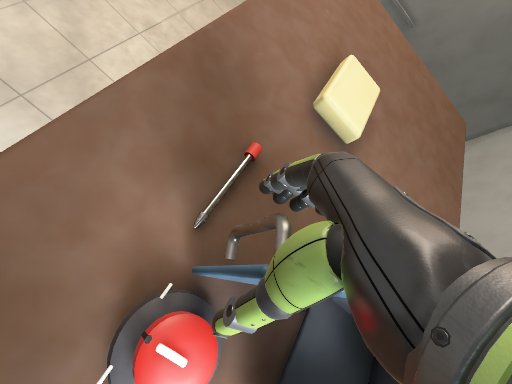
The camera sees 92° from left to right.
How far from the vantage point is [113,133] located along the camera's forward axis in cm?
25.5

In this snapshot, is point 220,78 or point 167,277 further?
point 220,78

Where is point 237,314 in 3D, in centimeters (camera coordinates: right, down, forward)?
(-1.0, 6.7, 13.5)

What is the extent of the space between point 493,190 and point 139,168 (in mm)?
1831

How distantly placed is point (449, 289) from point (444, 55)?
2.00m

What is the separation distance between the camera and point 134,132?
0.27m

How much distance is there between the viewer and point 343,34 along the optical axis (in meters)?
0.56

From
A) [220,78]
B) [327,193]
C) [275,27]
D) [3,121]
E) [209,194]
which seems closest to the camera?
[327,193]

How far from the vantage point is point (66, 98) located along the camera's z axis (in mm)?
977

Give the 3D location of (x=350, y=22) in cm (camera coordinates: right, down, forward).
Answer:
(22.7, -40.8, 59.6)

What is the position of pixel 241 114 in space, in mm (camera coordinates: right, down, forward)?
(-20, -109, 349)

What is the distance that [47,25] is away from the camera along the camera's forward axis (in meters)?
1.01

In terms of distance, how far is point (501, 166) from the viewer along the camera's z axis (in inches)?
56.87

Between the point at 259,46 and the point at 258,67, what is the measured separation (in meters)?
0.04

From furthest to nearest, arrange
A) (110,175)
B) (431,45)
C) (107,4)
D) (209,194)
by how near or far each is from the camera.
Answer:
(431,45) → (107,4) → (209,194) → (110,175)

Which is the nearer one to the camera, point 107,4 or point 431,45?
point 107,4

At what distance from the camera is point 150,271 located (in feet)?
0.79

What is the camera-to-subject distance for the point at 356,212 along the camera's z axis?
9.1 cm

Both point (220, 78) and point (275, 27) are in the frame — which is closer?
point (220, 78)

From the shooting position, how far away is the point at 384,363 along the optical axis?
0.232 feet

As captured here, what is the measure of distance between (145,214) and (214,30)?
0.945 feet

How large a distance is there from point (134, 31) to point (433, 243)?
5.004ft

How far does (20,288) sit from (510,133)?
2283mm
